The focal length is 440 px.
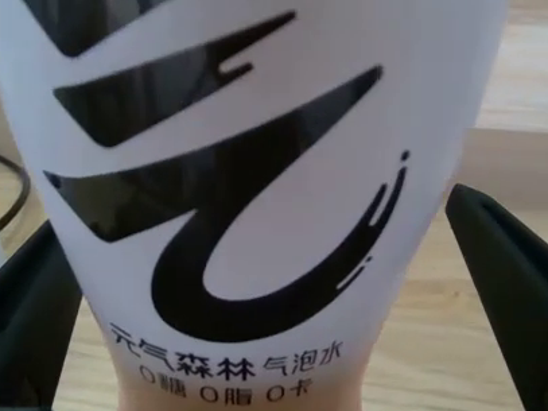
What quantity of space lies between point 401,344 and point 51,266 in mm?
151

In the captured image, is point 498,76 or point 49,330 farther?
point 498,76

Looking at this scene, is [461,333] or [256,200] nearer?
[256,200]

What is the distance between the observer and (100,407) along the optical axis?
0.156m

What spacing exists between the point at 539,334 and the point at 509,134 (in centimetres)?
34.7

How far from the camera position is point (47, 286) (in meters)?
0.082

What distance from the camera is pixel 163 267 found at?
0.182 ft

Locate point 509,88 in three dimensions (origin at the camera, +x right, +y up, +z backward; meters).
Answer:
(0.193, 0.096, -0.375)

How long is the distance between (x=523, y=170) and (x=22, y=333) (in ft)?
1.138

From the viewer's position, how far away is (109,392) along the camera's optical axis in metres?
0.161

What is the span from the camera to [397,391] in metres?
0.170

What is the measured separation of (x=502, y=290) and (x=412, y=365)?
3.71 inches

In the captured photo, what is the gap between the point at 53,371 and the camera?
8.3cm

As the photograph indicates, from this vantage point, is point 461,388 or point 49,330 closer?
point 49,330

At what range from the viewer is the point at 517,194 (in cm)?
30.2

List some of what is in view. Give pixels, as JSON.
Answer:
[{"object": "bottle", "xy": [236, 177]}]

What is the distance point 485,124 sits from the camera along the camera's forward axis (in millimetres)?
394

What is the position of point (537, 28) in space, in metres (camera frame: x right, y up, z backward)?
(0.198, 0.133, -0.345)
